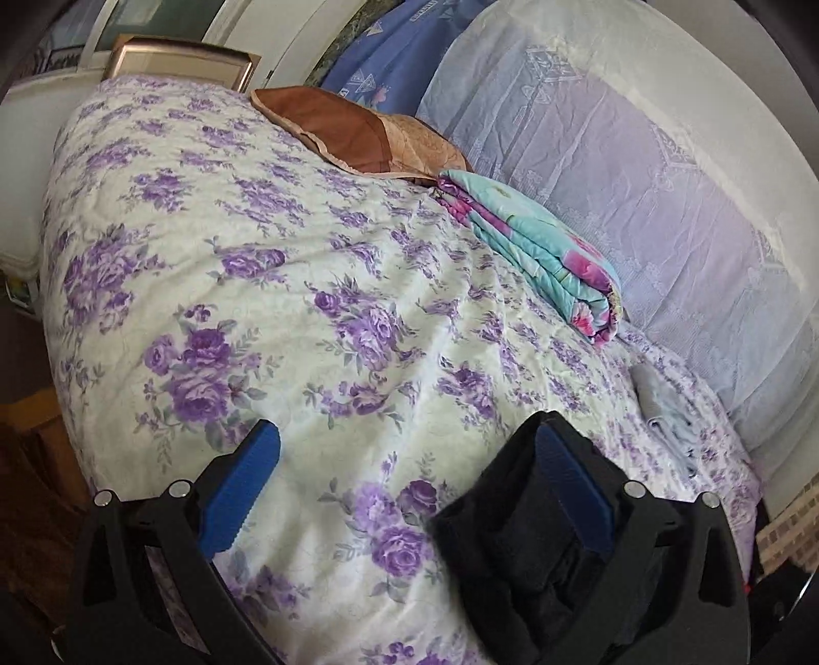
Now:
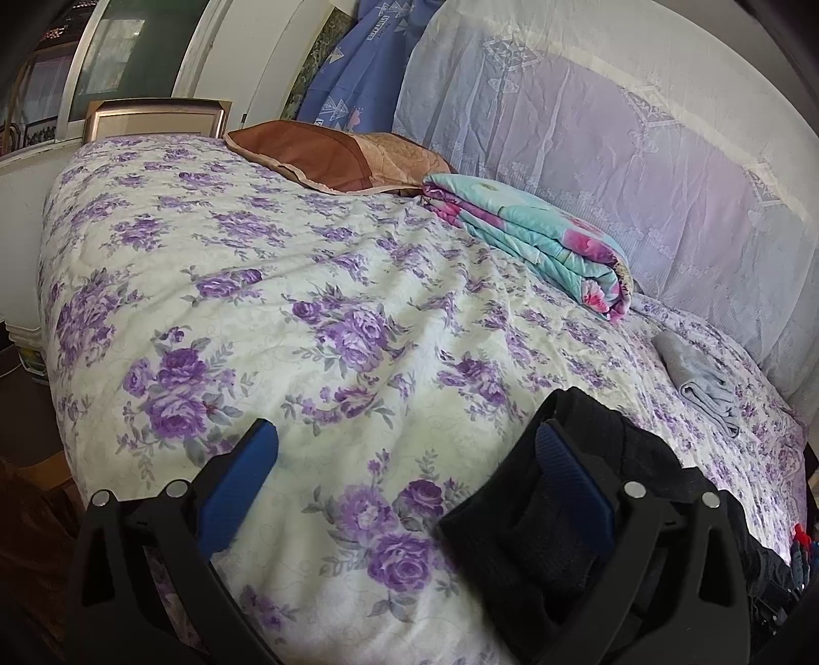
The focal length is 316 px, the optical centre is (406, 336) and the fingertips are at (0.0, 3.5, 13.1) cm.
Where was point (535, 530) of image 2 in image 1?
[511, 533]
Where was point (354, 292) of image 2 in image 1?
[368, 286]
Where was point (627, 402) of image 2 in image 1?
[597, 429]
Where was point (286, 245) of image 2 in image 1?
[305, 224]
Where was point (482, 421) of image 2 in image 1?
[473, 431]
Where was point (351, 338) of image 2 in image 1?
[367, 336]
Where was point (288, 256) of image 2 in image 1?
[307, 237]
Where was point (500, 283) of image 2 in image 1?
[500, 294]
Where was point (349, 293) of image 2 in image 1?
[364, 286]
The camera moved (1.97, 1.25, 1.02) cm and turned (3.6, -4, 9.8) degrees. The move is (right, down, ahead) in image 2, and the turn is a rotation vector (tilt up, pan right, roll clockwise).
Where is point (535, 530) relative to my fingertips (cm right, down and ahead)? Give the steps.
Match in image 1: (511, 533)
Lens distortion: too large to triangulate
Estimated depth ≈ 8.7 cm
Right of the camera ≈ 4.4 cm
Down from the camera ≈ 6.7 cm
From the fingertips = (right, down, depth) - fingertips = (4.4, 6.7, 8.7) - (0.0, 3.5, 13.1) = (4.4, 3.2, -4.4) cm
If I closed now, would that point be between the fingertips? no
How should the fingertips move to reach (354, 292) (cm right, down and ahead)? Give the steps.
Match in image 1: (368, 286)
Lens distortion: small
Without the rotation = (368, 286) rotated by (-3.6, 4, -9.8) degrees = (384, 312)
Shift in x = 384 - 354 = 30 px
Pixels from centre = 384 - 406 = -22 px
Depth = (focal length × move right - pixels from centre × move ahead) / shift = (316 × 1.97 - (-22) × 1.02) / 30 = (622.52 - (-22.44)) / 30 = 644.96 / 30 = 21.5 cm
Right of the camera = (x - centre x) × depth / focal length = (354 - 406) × 21.5 / 316 = -3.5 cm
Down from the camera = (y - centre y) × depth / focal length = (292 - 336) × 21.5 / 316 = -3.0 cm
From the fingertips = (right, down, depth) - fingertips = (-3.5, -3.0, 21.5) - (0.0, 3.5, 13.1) = (-3.5, -6.5, 8.4) cm
If I closed now, would that point be between the fingertips? no
